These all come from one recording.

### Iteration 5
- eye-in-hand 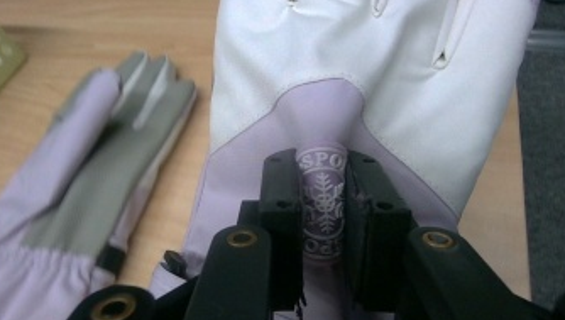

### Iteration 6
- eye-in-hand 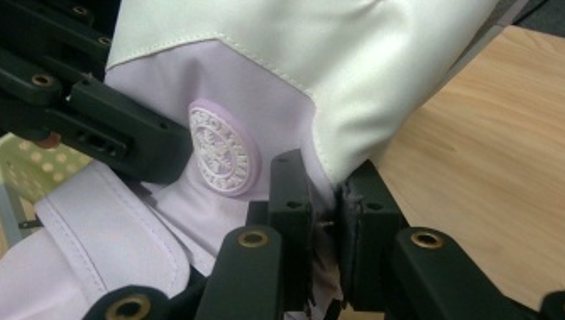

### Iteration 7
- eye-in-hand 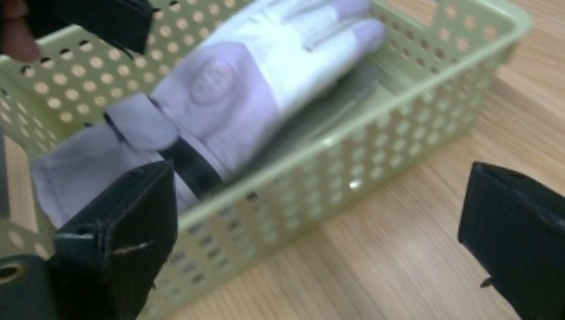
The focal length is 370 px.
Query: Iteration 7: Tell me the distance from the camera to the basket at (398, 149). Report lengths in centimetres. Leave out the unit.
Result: 21.5
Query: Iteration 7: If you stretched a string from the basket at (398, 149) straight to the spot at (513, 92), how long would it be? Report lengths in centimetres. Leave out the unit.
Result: 12.8
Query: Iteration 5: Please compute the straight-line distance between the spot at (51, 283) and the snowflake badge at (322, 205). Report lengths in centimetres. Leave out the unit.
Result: 18.8
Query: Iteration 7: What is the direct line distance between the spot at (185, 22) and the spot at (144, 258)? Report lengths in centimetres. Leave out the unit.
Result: 27.4
